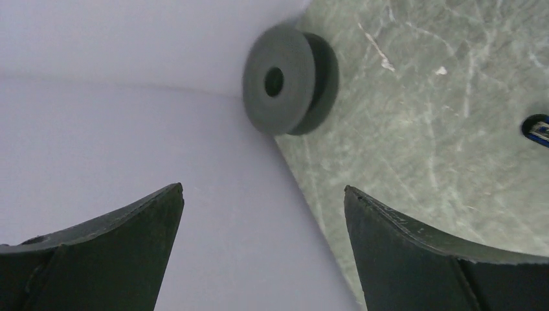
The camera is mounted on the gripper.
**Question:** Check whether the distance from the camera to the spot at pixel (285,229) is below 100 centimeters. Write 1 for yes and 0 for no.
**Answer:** 1

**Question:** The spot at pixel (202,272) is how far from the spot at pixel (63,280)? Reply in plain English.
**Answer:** The distance of the spot at pixel (63,280) from the spot at pixel (202,272) is about 37.5 centimeters.

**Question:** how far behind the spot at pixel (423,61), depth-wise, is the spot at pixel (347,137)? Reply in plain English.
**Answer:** From the viewpoint, the spot at pixel (347,137) is farther than the spot at pixel (423,61) by approximately 10.0 centimeters.

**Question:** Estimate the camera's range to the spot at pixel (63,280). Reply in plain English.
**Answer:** The depth of the spot at pixel (63,280) is 6.5 centimeters.

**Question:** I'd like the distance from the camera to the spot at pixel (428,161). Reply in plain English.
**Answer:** The spot at pixel (428,161) is at a depth of 39.1 centimeters.

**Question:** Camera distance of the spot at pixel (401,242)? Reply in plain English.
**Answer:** Seen from the camera, the spot at pixel (401,242) lies at a depth of 8.3 centimeters.

